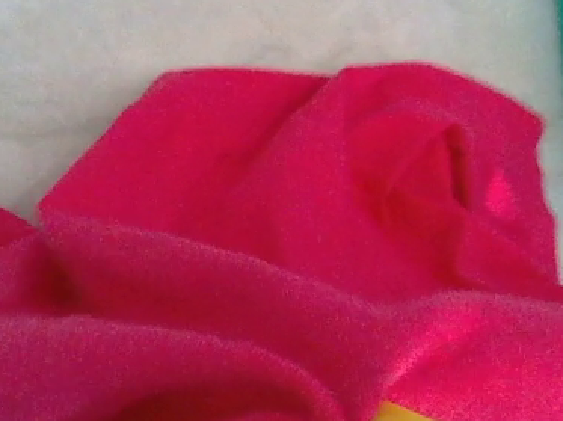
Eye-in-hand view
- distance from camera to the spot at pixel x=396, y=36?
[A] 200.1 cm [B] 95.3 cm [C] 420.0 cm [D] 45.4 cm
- D
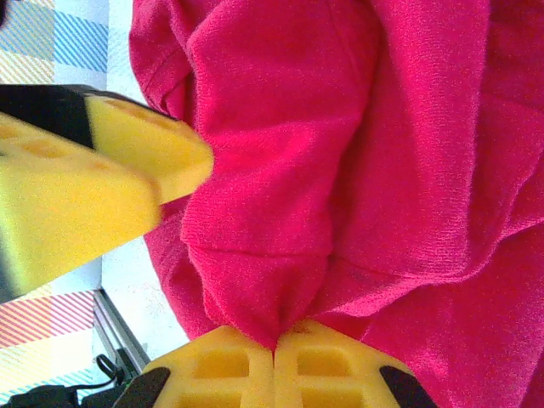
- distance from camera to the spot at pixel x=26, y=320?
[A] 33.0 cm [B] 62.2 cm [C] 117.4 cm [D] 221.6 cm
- B
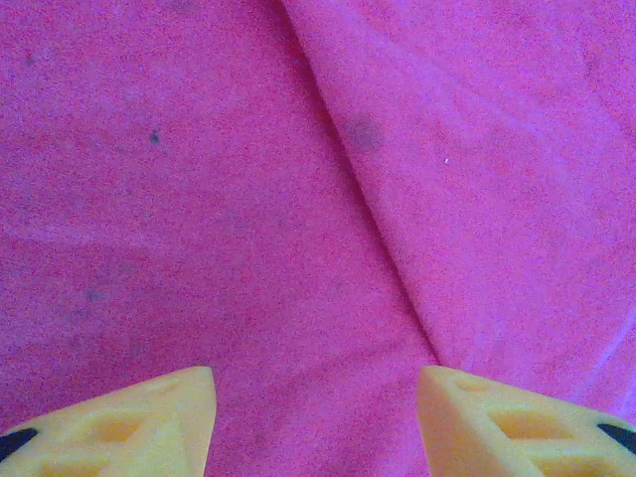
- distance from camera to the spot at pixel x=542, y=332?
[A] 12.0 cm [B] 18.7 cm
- B
